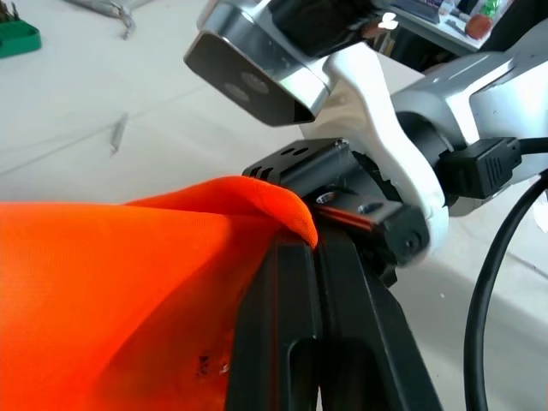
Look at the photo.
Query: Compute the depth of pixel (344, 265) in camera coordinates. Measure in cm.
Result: ~6.9 cm
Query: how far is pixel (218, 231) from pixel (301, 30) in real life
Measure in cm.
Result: ~5.7 cm
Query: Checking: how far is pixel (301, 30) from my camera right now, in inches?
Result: ~3.4 in
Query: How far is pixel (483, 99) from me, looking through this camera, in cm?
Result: ~13.1 cm
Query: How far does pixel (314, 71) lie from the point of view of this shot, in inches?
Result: ~3.7 in
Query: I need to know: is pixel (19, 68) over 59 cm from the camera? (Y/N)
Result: N
